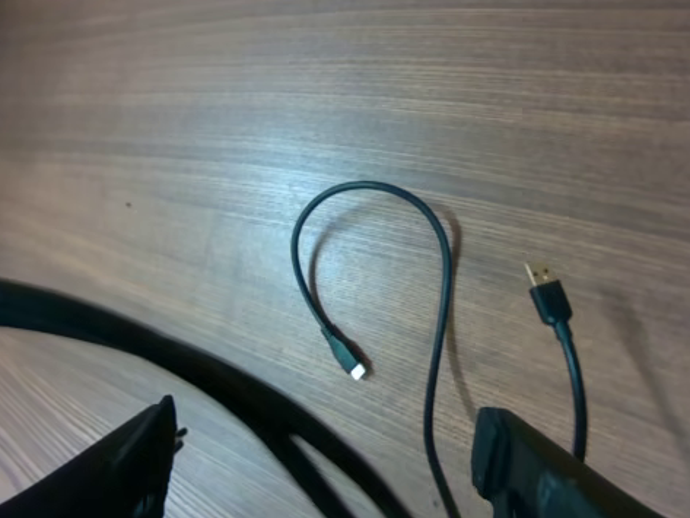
1. Guess how far the spot at (x=102, y=92) is from the lens. Answer in inches. Just the number.
20.4
2. The spot at (x=417, y=336) is how far from the camera, in inches? Just the number.
12.6
3. If I'm looking through this camera, how far away is the spot at (x=543, y=476), in inches? Just the number.
2.8
4. depth from camera for the spot at (x=482, y=168)
Answer in inches. Just the number.
12.5
5. Compared with the spot at (x=514, y=358), is the spot at (x=315, y=31) closer to the camera?
no
6. What depth would a depth sensor at the camera report for the spot at (x=530, y=43), in inches? Just the number.
12.4
